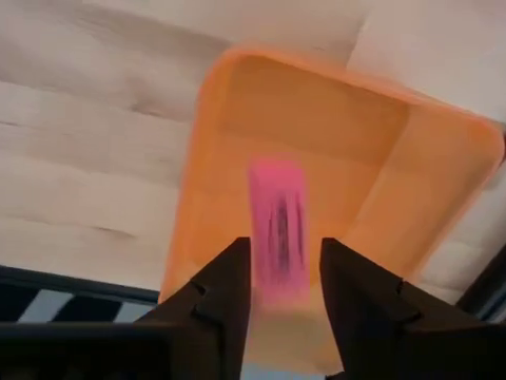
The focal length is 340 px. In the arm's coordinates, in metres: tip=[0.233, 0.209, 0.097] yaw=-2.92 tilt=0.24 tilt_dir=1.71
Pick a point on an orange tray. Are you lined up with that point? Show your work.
Orange tray: pixel (399, 154)
Where the gripper would land: (279, 127)
Offset right in the image ≈ 0.069 m
Offset up in the image ≈ -0.017 m
Image right, in the arm's axes = (cos(yaw), sin(yaw)) = (cos(-2.92), sin(-2.92)) = (-0.976, -0.220)
Image up, in the arm's axes = (-sin(yaw), cos(yaw)) = (0.220, -0.976)
Move = offset right * image right + offset up * image up = 0.069 * (-0.976, -0.220) + (-0.017) * (0.220, -0.976) = (-0.071, 0.001) m
Target = tip + move = (0.233, 0.209) + (-0.071, 0.001) = (0.162, 0.210) m
Distance to move = sqrt((-0.071)^2 + 0.001^2) = 0.071 m
Lined up (within 0.02 m)? 0.071 >= 0.02, so no
